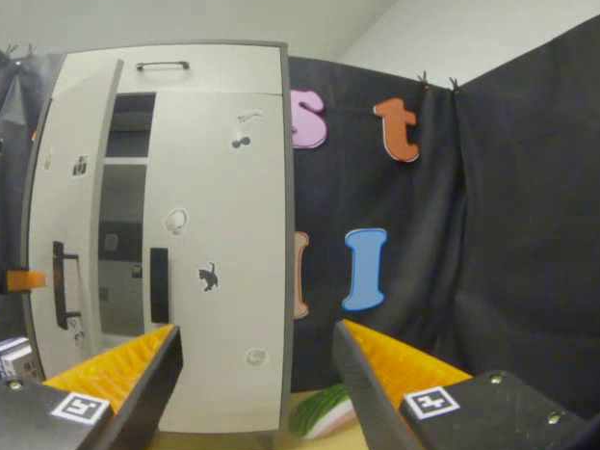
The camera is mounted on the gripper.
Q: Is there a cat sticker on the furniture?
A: Yes, a black cat sticker.
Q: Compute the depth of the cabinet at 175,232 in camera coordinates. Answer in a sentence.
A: The distance between the lens and the cabinet at 175,232 is 50.2 centimeters.
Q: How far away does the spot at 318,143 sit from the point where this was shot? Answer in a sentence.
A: The camera is separated from the spot at 318,143 by 97.3 centimeters.
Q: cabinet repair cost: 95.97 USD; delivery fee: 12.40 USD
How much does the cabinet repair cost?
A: 95.97 USD
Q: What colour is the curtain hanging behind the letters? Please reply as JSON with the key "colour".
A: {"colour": "black"}
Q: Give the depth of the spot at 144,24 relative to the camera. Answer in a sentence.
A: From the look of it, the spot at 144,24 is 171.5 centimeters from the camera.
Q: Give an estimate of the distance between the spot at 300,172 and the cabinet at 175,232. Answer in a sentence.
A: In the real scene, the spot at 300,172 and the cabinet at 175,232 are separated by 53.8 centimeters, point to point.
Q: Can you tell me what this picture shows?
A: A gripper with orange pads faces a pale cabinet with one door ajar, beside a dark curtain decorated with colourful letters.
